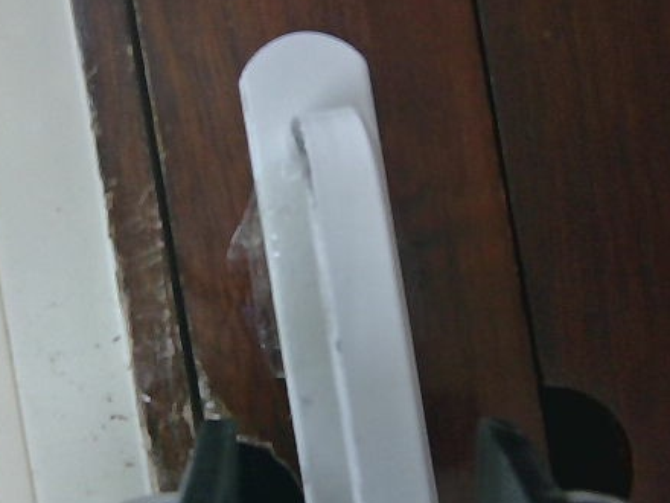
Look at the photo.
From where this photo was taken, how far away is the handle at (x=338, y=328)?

12.9 cm.

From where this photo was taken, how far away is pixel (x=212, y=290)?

16.2 cm.

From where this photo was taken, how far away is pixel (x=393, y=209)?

16.7 cm.

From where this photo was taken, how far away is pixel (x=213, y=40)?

16.5 cm.

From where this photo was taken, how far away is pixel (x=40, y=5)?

16.7 cm.

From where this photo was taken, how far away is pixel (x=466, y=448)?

16.7 cm.

